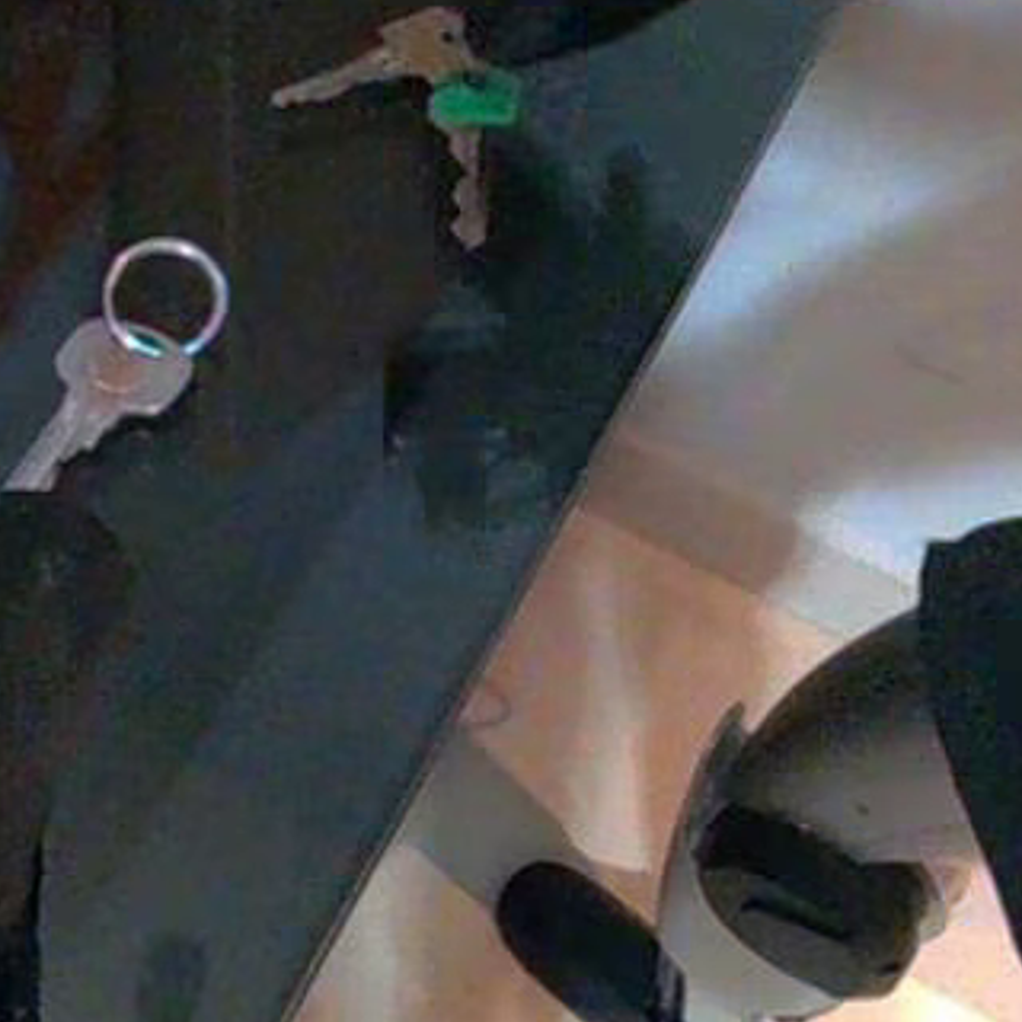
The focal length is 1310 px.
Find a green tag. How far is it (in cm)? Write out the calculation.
Position in the image: (480, 100)
Edges: (428, 102), (517, 97)
Size in pixels = √((517 - 428)² + (102 - 97)²) = 89 px
Actual size ≈ 2.0 cm
Distance = focal length · actual size / size in pixels = 1310 · 2.0 / 89 = 29.4 cm
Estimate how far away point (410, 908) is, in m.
0.81
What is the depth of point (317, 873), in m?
0.22
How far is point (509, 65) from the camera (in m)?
0.29
